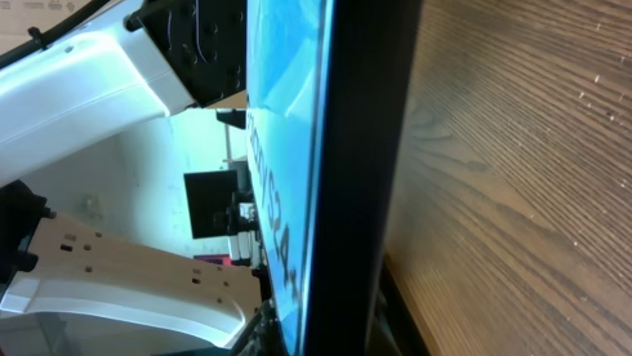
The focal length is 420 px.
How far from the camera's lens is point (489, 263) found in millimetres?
273

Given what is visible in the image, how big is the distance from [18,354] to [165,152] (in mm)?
2066

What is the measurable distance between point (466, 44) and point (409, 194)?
155mm

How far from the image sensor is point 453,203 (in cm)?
31.1

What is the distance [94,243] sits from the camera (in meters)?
0.355

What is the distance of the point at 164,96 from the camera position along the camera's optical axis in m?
0.225

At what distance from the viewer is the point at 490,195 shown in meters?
0.265

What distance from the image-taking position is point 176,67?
0.705ft

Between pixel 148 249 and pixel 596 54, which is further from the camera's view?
pixel 148 249

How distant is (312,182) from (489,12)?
0.831 ft

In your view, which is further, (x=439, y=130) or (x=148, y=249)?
(x=148, y=249)

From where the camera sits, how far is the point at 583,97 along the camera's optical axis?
0.619ft

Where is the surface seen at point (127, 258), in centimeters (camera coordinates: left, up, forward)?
(16.3, -6.9, 36.4)

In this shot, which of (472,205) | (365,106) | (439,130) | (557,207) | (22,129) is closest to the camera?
(365,106)

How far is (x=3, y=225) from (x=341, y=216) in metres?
0.353

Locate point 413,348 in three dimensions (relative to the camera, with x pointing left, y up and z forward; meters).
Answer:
(-0.095, -0.166, 0.407)

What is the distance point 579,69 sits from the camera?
0.189 meters

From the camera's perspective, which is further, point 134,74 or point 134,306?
point 134,306

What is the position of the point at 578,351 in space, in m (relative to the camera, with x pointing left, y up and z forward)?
(-0.130, -0.086, 0.204)

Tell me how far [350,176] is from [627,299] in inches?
7.51

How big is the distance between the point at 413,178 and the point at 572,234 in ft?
0.595

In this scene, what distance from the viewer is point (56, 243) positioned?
0.333 metres

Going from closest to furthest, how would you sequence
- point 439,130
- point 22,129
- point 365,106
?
point 365,106
point 22,129
point 439,130
